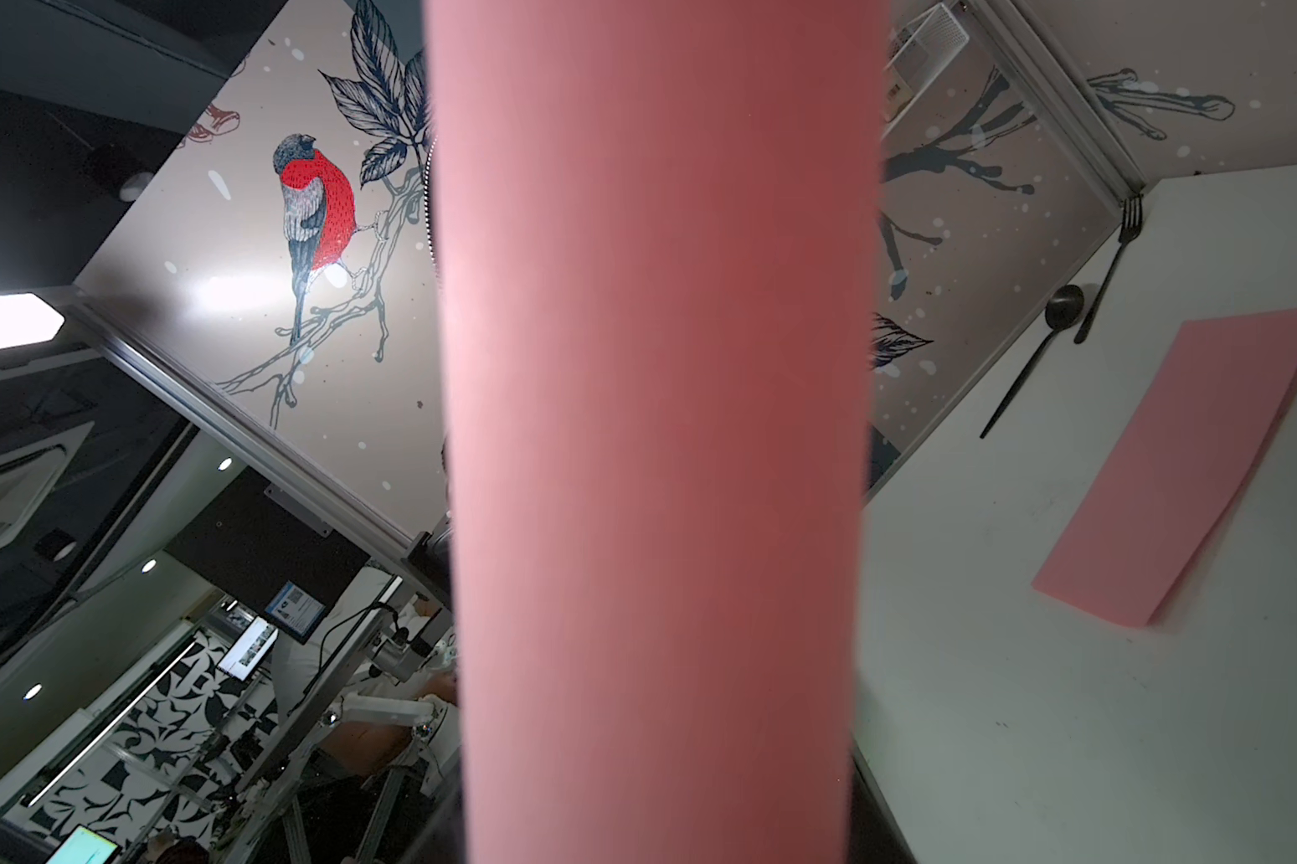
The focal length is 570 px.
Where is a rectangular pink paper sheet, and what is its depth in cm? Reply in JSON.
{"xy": [1166, 485], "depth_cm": 47.3}
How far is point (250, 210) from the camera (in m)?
0.701
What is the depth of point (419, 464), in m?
0.777
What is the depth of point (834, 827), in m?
0.071
